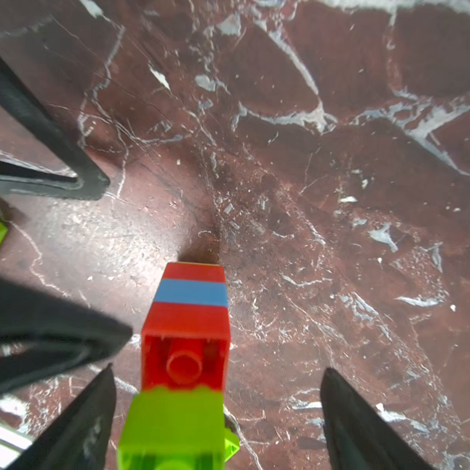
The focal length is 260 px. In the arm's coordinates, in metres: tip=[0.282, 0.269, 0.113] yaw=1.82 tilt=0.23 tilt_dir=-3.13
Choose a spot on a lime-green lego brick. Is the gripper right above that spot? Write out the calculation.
Lime-green lego brick: at (172, 438)
Where the gripper would land: (218, 381)
Offset right in the image ~ -0.016 m
Offset up in the image ~ -0.005 m
Image right, in the arm's axes = (cos(yaw), sin(yaw)) = (cos(1.82), sin(1.82)) = (-0.247, 0.969)
Image up, in the arm's axes = (-sin(yaw), cos(yaw)) = (-0.969, -0.247)
Move = offset right * image right + offset up * image up = -0.016 * (-0.247, 0.969) + (-0.005) * (-0.969, -0.247) = (0.009, -0.014) m
Goal = tip + move = (0.282, 0.269) + (0.009, -0.014) = (0.291, 0.255) m
Length of the move = sqrt(0.009**2 + (-0.014)**2) = 0.017 m
Lined up (within 0.02 m)? 0.017 < 0.02, so yes
